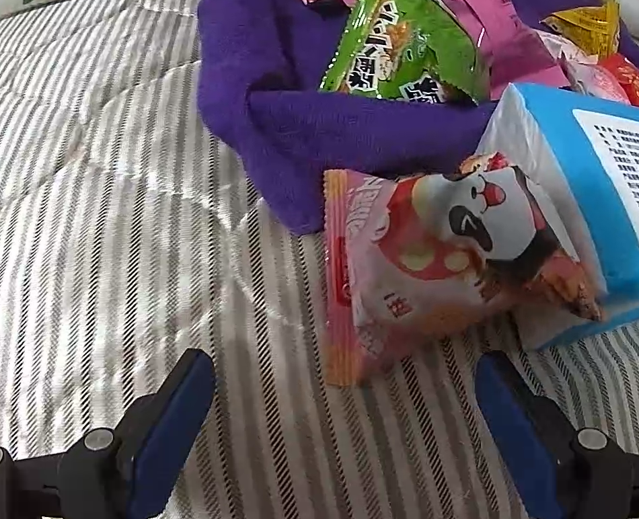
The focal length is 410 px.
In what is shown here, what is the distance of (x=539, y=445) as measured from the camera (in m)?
0.069

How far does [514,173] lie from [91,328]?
0.484 feet

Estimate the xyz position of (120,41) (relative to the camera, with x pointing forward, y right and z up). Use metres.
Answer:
(0.213, -0.129, 0.136)

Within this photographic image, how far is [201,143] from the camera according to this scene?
0.177 m

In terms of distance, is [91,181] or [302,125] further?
[91,181]

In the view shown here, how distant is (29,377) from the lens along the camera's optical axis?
118mm

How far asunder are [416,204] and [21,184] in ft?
0.579

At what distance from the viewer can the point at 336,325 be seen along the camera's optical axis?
5.38 inches

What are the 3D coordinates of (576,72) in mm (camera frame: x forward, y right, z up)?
(205, 162, 119)

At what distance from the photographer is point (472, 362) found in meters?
0.138

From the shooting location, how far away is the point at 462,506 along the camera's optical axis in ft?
0.366

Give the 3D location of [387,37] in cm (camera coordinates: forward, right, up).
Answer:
(15.0, 2.7, 9.1)

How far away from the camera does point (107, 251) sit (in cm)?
14.6

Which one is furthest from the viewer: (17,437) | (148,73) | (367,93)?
(148,73)

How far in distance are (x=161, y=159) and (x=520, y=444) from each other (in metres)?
0.170

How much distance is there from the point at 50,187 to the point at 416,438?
0.593 feet

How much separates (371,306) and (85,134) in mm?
162

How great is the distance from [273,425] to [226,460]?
19 mm

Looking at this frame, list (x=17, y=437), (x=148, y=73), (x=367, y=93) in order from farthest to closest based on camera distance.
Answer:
1. (x=148, y=73)
2. (x=367, y=93)
3. (x=17, y=437)

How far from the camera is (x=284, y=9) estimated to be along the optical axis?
229mm

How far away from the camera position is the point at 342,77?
171mm

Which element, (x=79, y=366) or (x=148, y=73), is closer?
(x=79, y=366)

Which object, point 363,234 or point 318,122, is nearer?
point 363,234
